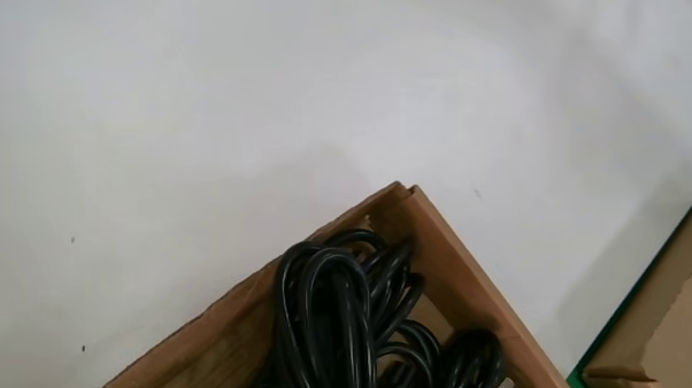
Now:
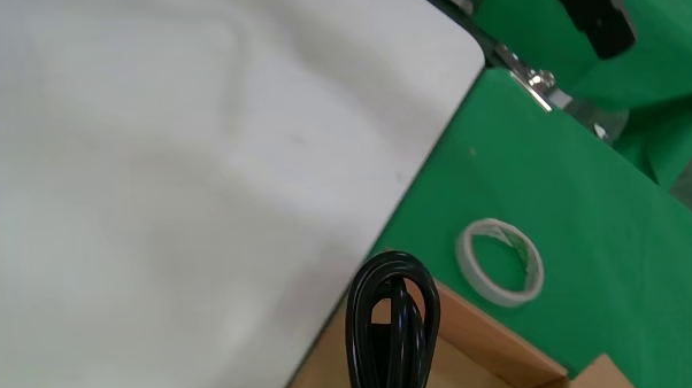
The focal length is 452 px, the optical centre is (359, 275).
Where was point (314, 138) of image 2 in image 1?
[686, 63]
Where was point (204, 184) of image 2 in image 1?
[612, 78]
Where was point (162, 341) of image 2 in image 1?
[582, 198]
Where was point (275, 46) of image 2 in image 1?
out of view
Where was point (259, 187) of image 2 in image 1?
[646, 95]
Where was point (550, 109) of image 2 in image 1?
out of view
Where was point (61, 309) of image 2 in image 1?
[528, 147]
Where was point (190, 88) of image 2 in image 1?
out of view
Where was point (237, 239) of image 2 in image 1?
[629, 135]
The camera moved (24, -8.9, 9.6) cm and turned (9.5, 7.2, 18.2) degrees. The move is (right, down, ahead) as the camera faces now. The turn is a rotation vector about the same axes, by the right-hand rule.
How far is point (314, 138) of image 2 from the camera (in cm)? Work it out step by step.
In image 1: (686, 63)
Lens distortion: small
Without the rotation = (686, 63) rotated by (-9.5, -7.2, -18.2) degrees = (529, 89)
Disparity in x = 529 - 314 = 215 px
Pixels from centre = 529 - 359 = 170 px
Depth = (focal length * move right - pixels from centre * move ahead) / disparity = (452 * 24 - 170 * 9.6) / 215 = (10848 - 1632) / 215 = 9216 / 215 = 42.9 cm
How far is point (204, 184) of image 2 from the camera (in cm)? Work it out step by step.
In image 1: (612, 78)
Lens distortion: small
Without the rotation = (612, 78) rotated by (-9.5, -7.2, -18.2) degrees = (476, 116)
Disparity in x = 476 - 204 = 272 px
Pixels from centre = 476 - 359 = 117 px
Depth = (focal length * move right - pixels from centre * move ahead) / disparity = (452 * 24 - 117 * 9.6) / 272 = (10848 - 1123.2) / 272 = 9724.8 / 272 = 35.8 cm
